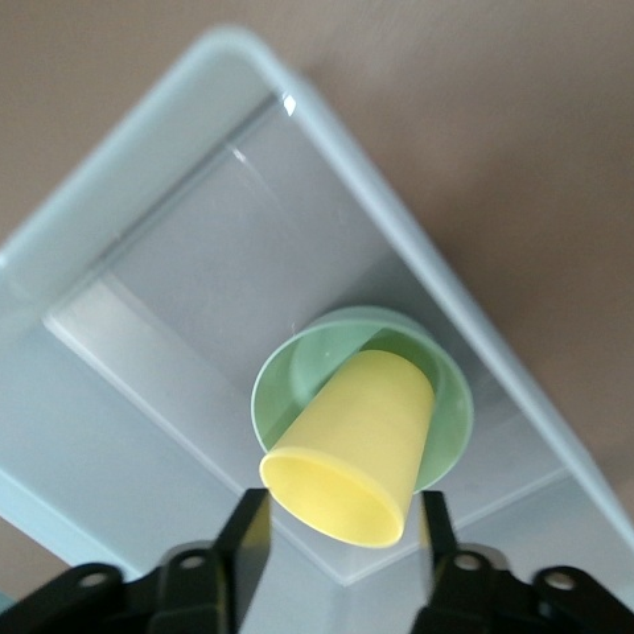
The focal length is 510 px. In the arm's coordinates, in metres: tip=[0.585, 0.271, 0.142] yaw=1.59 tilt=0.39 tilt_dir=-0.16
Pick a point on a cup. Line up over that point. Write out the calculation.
Cup: pixel (353, 443)
Spot straight below the gripper: (374, 321)
Offset right in the picture ≈ -0.003 m
Offset up in the picture ≈ -0.013 m
Picture right, in the arm's axes = (cos(yaw), sin(yaw)) = (cos(1.59), sin(1.59)) = (-0.019, 1.000)
Picture up, in the arm's axes = (-sin(yaw), cos(yaw)) = (-1.000, -0.019)
Move = offset right × picture right + offset up × picture up = -0.003 × (-0.019, 1.000) + (-0.013) × (-1.000, -0.019) = (0.013, -0.003) m
New position = tip + move = (0.585, 0.271) + (0.013, -0.003) = (0.598, 0.268) m
Distance to move = √(0.013² + (-0.003)²) = 0.013 m
Lined up before the move (within 0.02 m)? 0.013 < 0.02, so yes
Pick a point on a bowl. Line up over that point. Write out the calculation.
Bowl: pixel (292, 377)
Spot straight below the gripper: (374, 321)
Offset right in the picture ≈ -0.052 m
Offset up in the picture ≈ -0.041 m
Picture right, in the arm's axes = (cos(yaw), sin(yaw)) = (cos(1.59), sin(1.59)) = (-0.019, 1.000)
Picture up, in the arm's axes = (-sin(yaw), cos(yaw)) = (-1.000, -0.019)
Move = offset right × picture right + offset up × picture up = -0.052 × (-0.019, 1.000) + (-0.041) × (-1.000, -0.019) = (0.042, -0.051) m
New position = tip + move = (0.585, 0.271) + (0.042, -0.051) = (0.627, 0.220) m
Distance to move = √(0.042² + (-0.051)²) = 0.066 m
Lined up before the move (within 0.02 m)? 0.066 ≥ 0.02, so no
